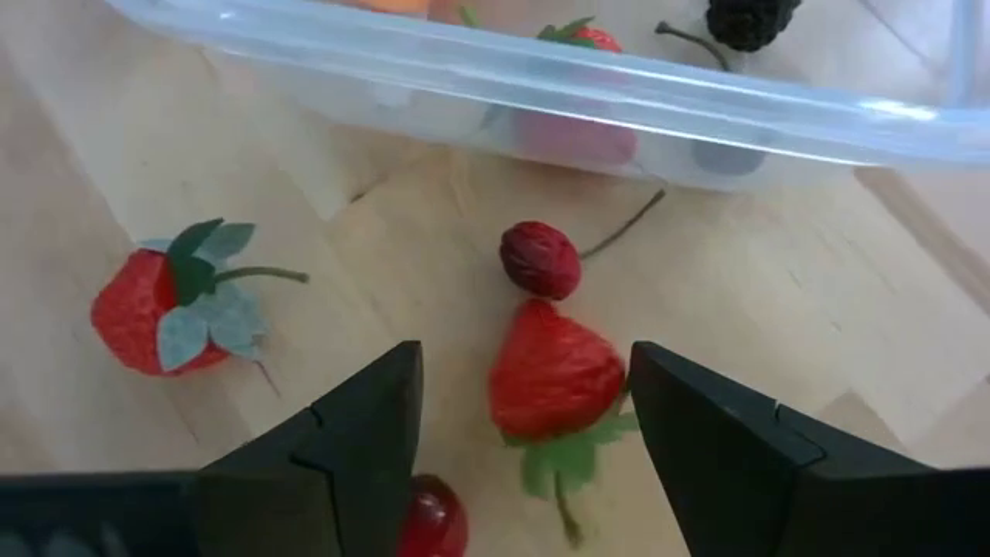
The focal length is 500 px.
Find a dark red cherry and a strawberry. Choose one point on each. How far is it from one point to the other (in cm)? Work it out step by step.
Dark red cherry: at (540, 259), depth ≈ 12.3 cm
Strawberry: at (553, 372), depth ≈ 11.2 cm
Difference in the image plane ≈ 2.6 cm
Depth difference = 12.3 - 11.2 = 1.1 cm
Distance = √(difference in the image plane² + depth difference²) = √(2.6² + 1.1²) = 2.8 cm
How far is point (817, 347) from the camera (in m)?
0.135
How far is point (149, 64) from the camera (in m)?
0.155
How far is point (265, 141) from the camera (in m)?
0.150
